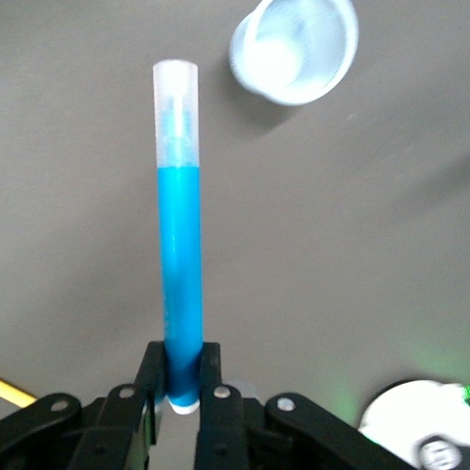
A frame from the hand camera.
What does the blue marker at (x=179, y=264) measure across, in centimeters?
1.5 cm

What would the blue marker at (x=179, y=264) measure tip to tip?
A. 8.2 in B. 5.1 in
B.

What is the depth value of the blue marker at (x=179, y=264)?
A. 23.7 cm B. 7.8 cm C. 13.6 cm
C.

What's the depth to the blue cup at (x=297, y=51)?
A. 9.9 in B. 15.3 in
B.

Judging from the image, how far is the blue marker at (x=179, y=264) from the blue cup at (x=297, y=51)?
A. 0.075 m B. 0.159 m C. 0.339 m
C.

